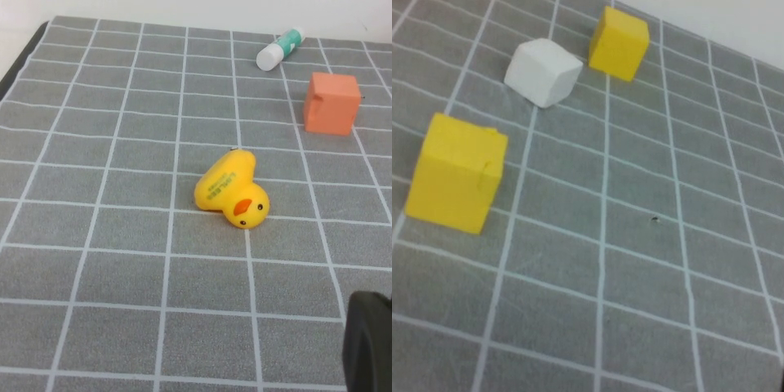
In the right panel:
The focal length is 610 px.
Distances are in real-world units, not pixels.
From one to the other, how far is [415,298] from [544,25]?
0.28m

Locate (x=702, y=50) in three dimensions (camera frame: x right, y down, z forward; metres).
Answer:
(0.101, -0.129, 0.549)

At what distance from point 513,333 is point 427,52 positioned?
0.20 metres

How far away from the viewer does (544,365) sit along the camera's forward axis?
238 mm

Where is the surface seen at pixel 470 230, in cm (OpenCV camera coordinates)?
(-5.3, 1.6, 27.3)

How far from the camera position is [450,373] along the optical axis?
8.68 inches

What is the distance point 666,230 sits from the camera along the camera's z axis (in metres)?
0.33

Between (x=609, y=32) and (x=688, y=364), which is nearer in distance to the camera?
(x=688, y=364)

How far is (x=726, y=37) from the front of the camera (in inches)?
22.53

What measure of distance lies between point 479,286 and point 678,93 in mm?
268

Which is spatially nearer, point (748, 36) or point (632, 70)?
point (632, 70)

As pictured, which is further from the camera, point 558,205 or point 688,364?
point 558,205

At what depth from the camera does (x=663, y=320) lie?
0.28m

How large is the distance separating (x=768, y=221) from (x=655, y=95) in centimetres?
12.9

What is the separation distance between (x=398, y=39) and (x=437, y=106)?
6.5 cm

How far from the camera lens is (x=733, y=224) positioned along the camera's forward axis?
363mm

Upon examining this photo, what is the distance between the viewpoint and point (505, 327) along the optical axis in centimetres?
24.5

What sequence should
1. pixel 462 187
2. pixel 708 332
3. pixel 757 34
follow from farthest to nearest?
pixel 757 34 > pixel 708 332 > pixel 462 187

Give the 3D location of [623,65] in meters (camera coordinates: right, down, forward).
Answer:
(0.026, -0.094, 0.443)

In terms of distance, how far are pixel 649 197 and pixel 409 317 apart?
16.4cm

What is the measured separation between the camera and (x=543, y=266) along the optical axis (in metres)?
0.28

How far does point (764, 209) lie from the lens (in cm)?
39.0

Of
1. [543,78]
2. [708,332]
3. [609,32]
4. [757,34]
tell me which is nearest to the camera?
[708,332]
